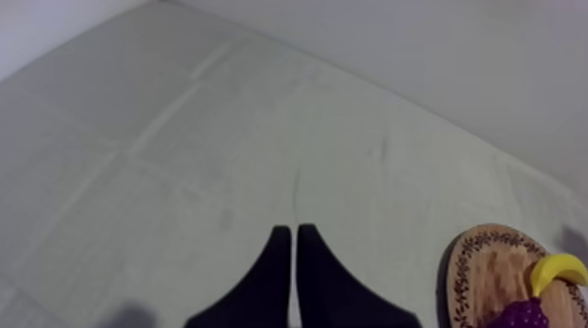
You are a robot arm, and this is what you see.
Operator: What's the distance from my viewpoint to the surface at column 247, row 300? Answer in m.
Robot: 0.07
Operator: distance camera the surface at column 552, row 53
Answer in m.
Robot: 0.53
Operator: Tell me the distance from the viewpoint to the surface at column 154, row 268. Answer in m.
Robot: 0.29
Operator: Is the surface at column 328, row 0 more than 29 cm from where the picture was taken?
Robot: yes
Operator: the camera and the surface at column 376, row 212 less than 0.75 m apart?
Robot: yes
